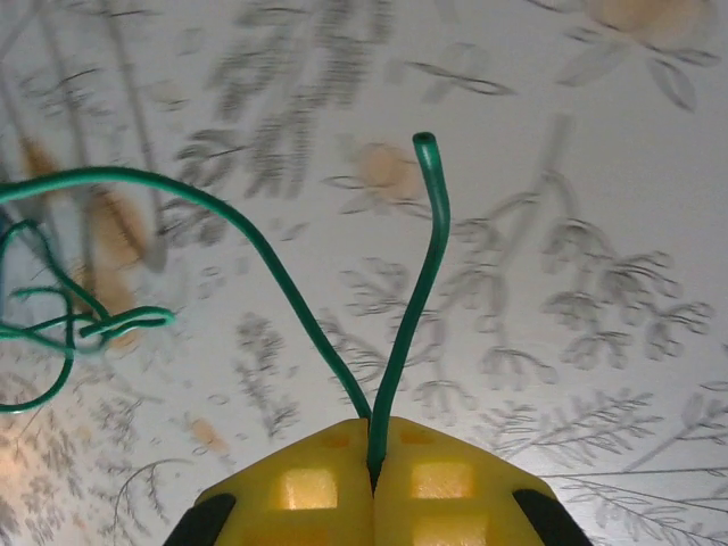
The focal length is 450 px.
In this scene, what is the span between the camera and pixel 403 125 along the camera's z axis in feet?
0.333

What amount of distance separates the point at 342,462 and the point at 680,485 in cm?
9.1

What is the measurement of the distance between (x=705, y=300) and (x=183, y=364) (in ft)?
0.539

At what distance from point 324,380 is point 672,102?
0.375 feet

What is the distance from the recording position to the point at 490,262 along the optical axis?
0.105 metres

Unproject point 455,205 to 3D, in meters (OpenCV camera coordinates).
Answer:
(0.021, -0.016, 0.104)

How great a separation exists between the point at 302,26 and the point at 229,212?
0.053m

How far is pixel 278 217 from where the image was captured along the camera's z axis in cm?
12.6

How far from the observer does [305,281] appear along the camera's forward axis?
13.0 centimetres

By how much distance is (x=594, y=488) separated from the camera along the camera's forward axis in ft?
0.386

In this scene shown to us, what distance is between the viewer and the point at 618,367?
103mm

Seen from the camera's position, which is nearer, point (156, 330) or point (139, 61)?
point (139, 61)

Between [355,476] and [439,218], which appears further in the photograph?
[439,218]

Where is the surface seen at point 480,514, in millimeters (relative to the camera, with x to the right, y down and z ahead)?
(15, 32, 58)

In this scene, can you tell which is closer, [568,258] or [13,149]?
[568,258]

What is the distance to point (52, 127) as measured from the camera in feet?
0.489

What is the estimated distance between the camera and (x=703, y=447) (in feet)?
0.334

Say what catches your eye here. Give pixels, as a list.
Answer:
- green cable (414, 296)
